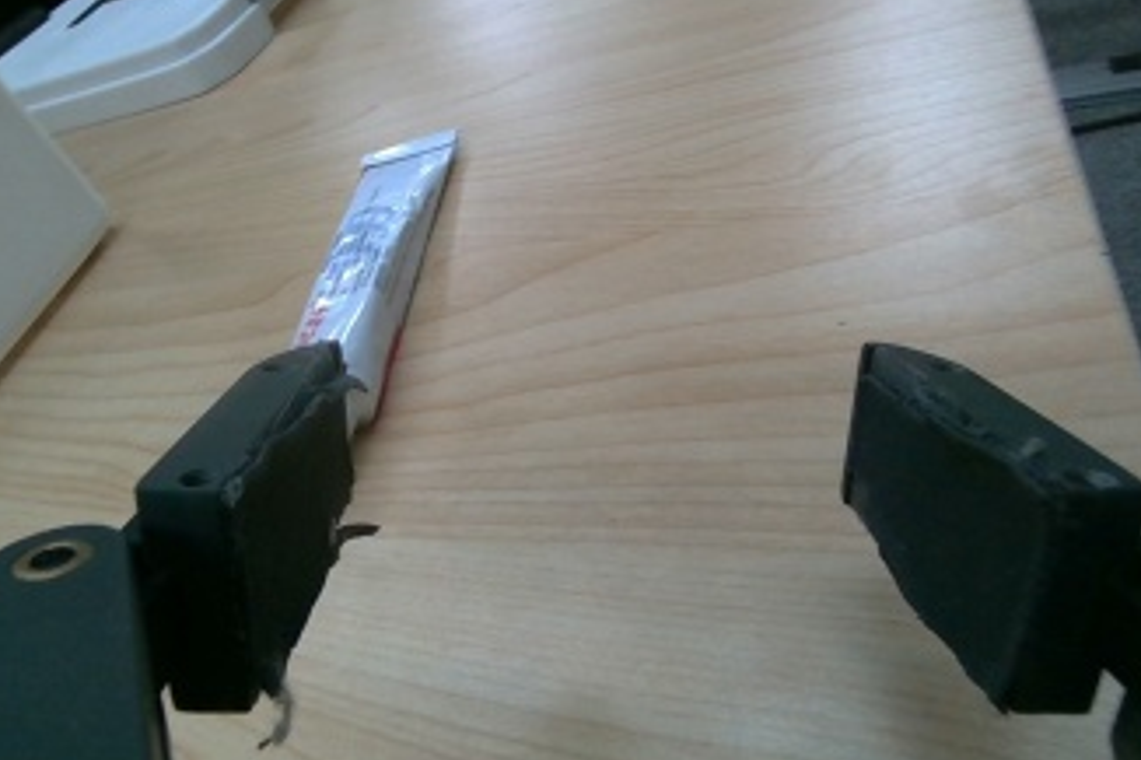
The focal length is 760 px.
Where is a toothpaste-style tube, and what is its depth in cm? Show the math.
Pixel: (383, 274)
Edge pixels: (331, 256), (414, 282)
Size in pixels = √((414 − 331)² + (282 − 256)²) = 87 px
Real size ≈ 2.3 cm
Distance from the camera = focal length × real size ÷ size in pixels = 760 × 2.3 ÷ 87 = 20.1 cm
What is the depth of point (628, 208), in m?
0.196
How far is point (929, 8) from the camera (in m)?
0.211
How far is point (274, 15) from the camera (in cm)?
43.9
